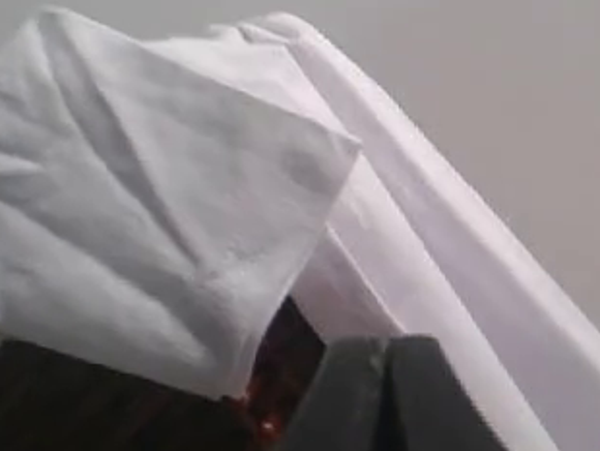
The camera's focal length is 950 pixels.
distance camera to point (488, 138) (meters)	0.640
sensor-to-point (494, 107) distance (meters)	0.633
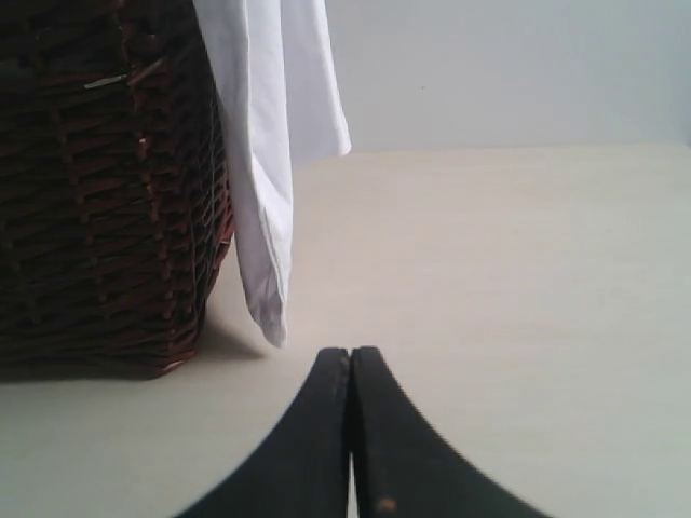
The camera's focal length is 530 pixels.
distance camera to the white T-shirt at (265, 182) (meters)	0.309
sensor-to-point (297, 223) distance (meters)	0.526
